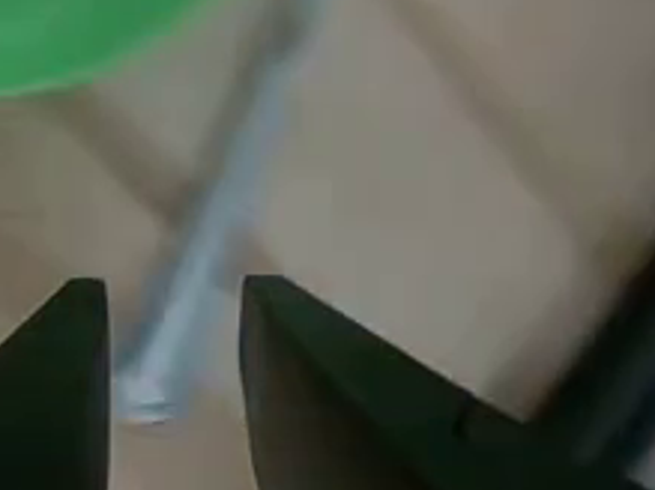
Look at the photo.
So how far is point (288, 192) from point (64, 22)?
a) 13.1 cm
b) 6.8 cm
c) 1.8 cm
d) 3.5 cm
b) 6.8 cm
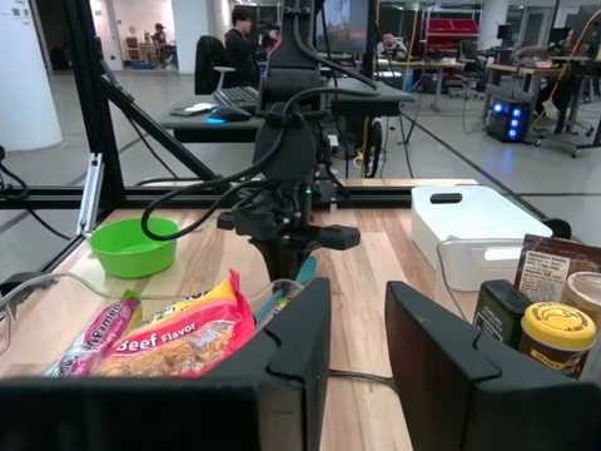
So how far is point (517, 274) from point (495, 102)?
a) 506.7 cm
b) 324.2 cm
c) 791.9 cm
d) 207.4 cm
a) 506.7 cm
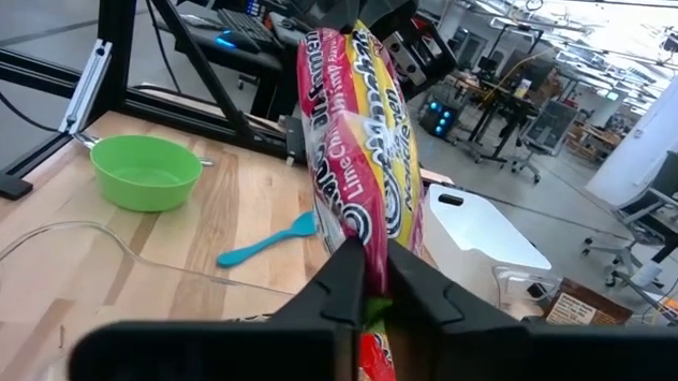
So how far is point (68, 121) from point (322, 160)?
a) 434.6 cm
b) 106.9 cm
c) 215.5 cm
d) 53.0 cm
d) 53.0 cm
